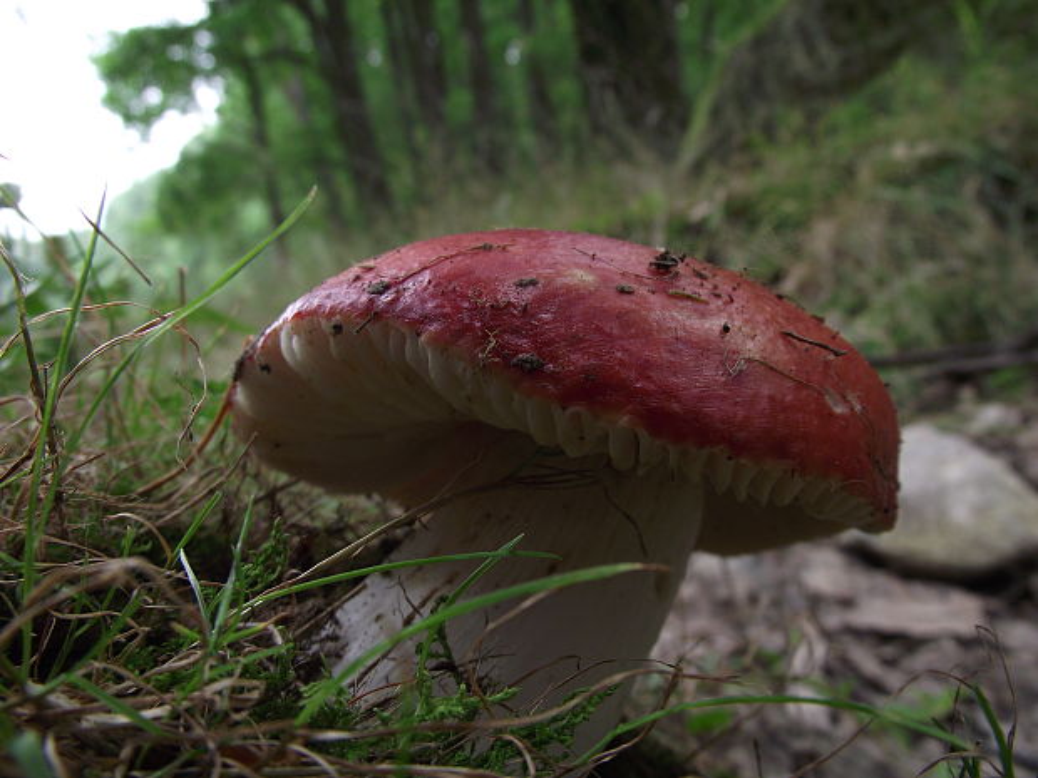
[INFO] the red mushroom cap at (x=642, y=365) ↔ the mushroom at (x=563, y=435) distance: 1.7 cm.
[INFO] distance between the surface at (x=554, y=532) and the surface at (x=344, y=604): 3.8 cm.
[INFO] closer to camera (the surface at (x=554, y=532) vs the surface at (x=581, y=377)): The surface at (x=581, y=377).
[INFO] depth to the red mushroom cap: 11.2 cm.
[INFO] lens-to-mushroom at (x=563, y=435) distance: 12.1 cm.
